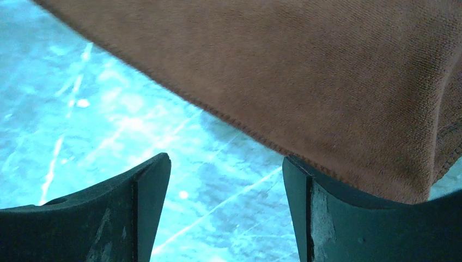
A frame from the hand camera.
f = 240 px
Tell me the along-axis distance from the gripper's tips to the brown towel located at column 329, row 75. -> About 5.3 cm.
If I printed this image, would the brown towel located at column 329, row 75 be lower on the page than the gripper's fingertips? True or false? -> False.
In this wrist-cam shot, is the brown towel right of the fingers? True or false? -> True.
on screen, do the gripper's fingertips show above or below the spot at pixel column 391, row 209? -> Above.
